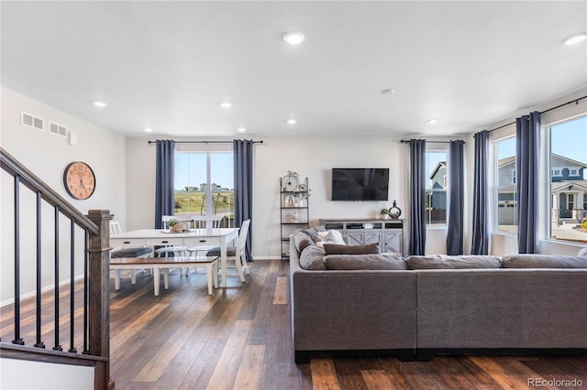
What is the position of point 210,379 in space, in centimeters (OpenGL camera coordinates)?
(-56, -125, -208)

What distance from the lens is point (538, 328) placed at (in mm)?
2230

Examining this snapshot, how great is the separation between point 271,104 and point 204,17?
2033mm

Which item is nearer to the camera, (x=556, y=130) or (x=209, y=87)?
(x=209, y=87)

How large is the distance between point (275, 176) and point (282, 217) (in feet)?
2.82

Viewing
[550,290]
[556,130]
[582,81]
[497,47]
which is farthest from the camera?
[556,130]

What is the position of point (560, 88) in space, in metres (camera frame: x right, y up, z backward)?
(3.20, 1.28, -3.68)

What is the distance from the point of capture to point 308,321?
225 cm

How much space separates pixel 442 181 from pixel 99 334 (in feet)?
20.8

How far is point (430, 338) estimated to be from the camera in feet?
7.39

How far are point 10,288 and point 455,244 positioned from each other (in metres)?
7.04

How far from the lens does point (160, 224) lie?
6.03 m

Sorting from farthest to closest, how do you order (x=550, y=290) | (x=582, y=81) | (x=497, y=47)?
(x=582, y=81), (x=497, y=47), (x=550, y=290)

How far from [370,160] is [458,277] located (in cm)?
435

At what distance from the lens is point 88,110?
14.4 ft

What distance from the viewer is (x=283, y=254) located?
620 cm

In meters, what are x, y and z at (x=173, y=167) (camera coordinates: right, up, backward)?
(-2.37, 0.55, -6.08)

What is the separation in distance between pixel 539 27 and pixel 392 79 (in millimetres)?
1285

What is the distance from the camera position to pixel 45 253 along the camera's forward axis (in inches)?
165

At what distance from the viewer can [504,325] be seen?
2238 millimetres

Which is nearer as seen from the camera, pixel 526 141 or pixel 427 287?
pixel 427 287

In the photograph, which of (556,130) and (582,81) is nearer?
(582,81)

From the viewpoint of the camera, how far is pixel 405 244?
20.2 ft
